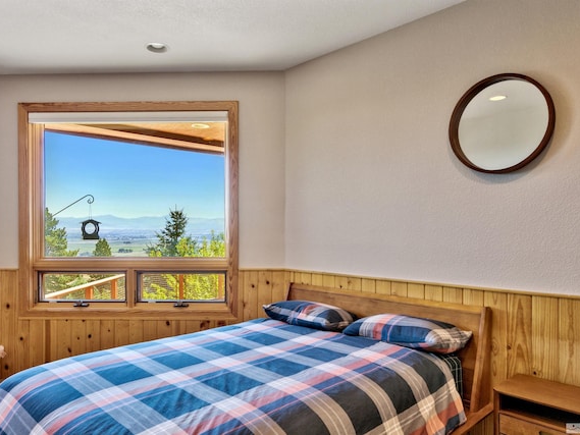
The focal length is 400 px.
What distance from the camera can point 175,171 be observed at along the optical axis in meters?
3.42

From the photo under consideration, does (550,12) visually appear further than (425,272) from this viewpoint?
No

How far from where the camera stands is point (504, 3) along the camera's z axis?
7.23ft

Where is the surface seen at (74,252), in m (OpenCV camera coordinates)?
(-1.82, 0.29, 3.38)

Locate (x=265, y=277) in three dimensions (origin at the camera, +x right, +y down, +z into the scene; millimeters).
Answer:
(-201, 490, 3297)

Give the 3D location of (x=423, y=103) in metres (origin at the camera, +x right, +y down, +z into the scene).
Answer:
(0.83, -0.71, 2.52)

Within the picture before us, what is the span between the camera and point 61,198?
3381mm

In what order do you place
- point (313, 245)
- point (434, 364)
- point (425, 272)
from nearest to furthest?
point (434, 364), point (425, 272), point (313, 245)

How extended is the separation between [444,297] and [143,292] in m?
2.34

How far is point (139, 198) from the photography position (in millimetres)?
3397

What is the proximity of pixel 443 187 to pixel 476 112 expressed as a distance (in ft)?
1.48

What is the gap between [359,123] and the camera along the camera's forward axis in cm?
286

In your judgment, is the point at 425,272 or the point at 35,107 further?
the point at 35,107

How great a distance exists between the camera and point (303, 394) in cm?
156

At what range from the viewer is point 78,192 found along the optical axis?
3.38 m

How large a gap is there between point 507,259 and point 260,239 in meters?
1.80

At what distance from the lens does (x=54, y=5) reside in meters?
2.31

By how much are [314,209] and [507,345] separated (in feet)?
5.08

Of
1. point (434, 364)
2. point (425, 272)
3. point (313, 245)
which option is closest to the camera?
point (434, 364)

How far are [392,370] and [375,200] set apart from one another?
1.22 metres

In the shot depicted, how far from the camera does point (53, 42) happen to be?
275 centimetres

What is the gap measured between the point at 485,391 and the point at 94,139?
3363 millimetres

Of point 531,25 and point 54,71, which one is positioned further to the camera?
point 54,71
